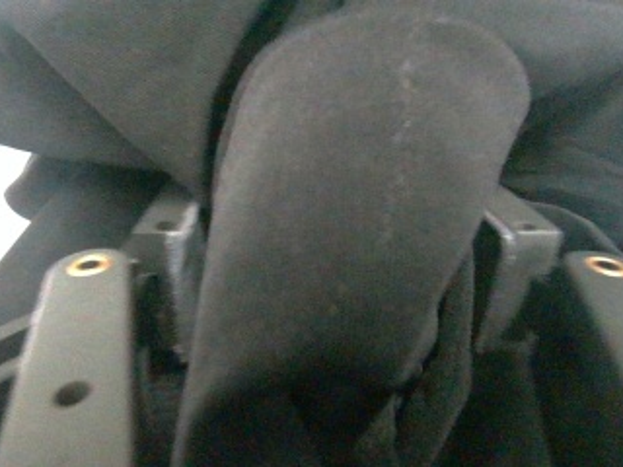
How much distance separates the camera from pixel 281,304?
5.9 centimeters
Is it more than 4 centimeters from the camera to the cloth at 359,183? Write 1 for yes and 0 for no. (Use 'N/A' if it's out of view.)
1
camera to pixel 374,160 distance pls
5.8 centimeters
